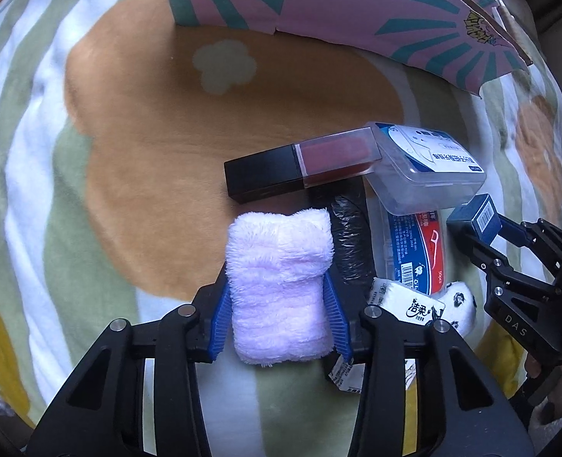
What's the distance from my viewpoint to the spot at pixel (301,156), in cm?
11.3 cm
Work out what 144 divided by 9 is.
144 divided by 9 is 16.
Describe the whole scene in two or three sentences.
Black gripper fingers reach toward a fluffy, pale pink rolled item lying on a soft fabric patterned in brown, green and white. Beside it is a pile of small items, including a black-capped tube, a clear plastic container and several small packages. Another black gripper holds a small dark box at the right, and part of a pink and teal box shows at the top.
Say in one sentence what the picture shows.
The picture shows black robot grippers working around a pile of small items and a fluffy pale pink roll on a patterned cloth.
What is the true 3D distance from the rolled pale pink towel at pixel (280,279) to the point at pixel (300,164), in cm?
5.6 cm
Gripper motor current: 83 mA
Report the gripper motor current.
The gripper motor current is 83 mA.
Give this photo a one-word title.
Clutter
